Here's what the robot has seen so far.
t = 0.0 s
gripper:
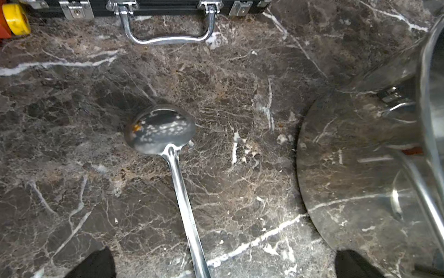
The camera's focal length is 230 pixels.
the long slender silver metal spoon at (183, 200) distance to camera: 0.251 m
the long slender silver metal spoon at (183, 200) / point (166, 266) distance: 0.064 m
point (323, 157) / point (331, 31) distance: 0.244 m
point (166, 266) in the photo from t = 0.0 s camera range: 0.243 m
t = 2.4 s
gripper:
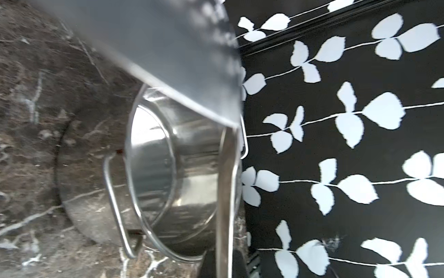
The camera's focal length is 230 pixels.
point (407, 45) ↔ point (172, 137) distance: 0.729 m
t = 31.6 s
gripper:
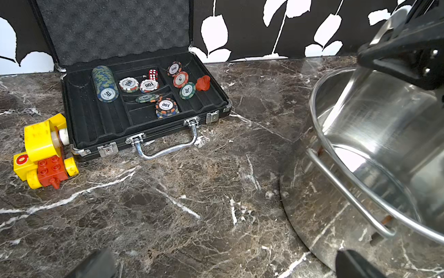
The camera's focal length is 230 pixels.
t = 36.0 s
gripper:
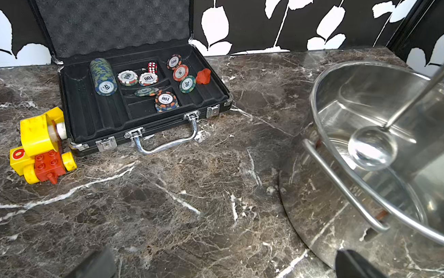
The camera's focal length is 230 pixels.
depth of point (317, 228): 0.296 m
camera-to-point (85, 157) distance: 0.381 m
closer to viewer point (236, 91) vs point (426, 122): point (426, 122)
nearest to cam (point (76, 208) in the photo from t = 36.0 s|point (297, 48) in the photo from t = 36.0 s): point (76, 208) in the photo from t = 36.0 s
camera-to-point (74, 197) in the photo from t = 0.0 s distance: 0.229 m
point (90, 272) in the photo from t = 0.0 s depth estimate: 0.082 m
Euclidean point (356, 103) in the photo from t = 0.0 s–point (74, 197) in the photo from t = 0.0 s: 0.290 m
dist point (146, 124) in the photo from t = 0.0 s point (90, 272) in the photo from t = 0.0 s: 0.164 m
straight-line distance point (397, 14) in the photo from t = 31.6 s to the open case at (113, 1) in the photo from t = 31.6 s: 0.839 m
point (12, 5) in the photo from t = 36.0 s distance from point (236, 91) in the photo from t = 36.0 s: 0.464 m
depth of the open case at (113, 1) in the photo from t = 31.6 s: 0.434 m
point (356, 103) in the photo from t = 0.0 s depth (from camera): 0.224 m
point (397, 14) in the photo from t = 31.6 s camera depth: 0.727 m
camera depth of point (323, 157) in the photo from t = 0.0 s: 0.252 m
